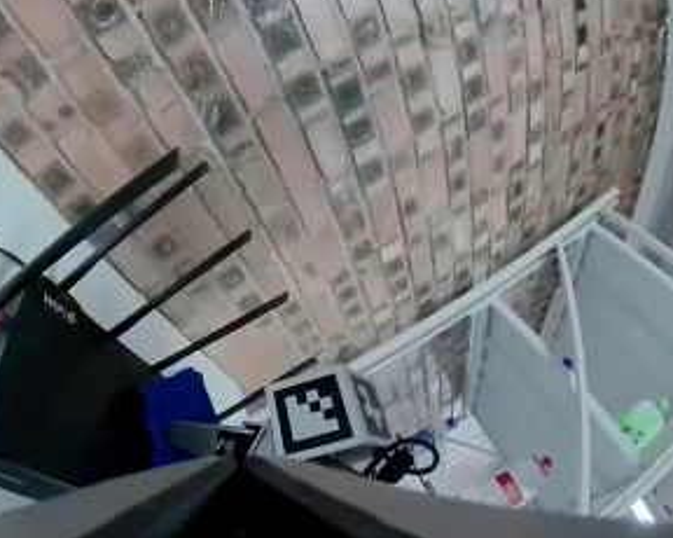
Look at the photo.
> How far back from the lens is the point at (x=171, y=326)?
~24.1 inches
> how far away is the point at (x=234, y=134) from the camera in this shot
~18.8 inches
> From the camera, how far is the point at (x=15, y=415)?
~6.0 inches
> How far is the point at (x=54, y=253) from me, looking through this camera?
~7.7 inches
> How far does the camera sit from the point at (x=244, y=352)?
~29.9 inches
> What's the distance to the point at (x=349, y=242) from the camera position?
~27.8 inches
